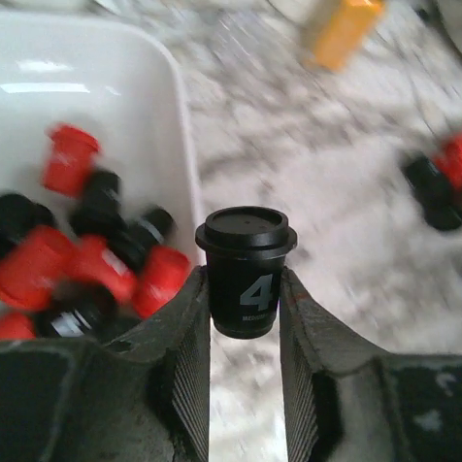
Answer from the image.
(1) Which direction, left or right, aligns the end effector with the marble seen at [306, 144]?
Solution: Easy: right.
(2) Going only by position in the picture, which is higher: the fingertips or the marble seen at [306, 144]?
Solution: The marble seen at [306, 144] is higher in the picture.
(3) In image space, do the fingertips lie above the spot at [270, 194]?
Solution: No.
